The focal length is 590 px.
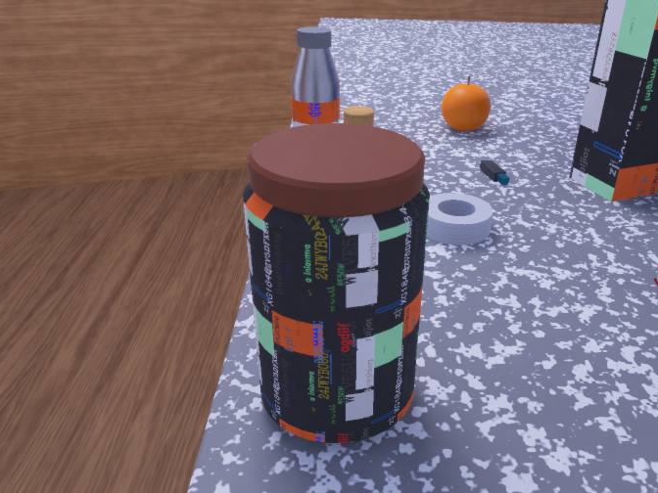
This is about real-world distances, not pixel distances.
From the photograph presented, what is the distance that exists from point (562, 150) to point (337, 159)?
1.629ft

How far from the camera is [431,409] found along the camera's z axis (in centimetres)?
31.7

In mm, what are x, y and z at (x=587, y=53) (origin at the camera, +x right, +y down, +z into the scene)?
(509, -382, 1133)

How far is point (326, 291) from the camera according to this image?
0.809ft

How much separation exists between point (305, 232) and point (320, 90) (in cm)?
31.3

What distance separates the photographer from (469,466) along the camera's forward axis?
0.931 feet

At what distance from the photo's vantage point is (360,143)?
0.876 feet

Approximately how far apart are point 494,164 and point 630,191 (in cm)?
13.1

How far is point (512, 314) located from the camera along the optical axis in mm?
390

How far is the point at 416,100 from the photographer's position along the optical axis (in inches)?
32.97

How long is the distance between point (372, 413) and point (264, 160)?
131 mm

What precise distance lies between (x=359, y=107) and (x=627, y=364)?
0.395m

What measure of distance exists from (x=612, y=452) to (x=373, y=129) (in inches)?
7.91

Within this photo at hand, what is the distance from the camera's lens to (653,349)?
0.356 meters

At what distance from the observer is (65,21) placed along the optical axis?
255.4 cm

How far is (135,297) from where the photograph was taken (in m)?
2.057

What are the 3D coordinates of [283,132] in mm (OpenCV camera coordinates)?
(-21, -54, 280)

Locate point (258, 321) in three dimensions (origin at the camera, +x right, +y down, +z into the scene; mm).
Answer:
(-33, 35, 283)
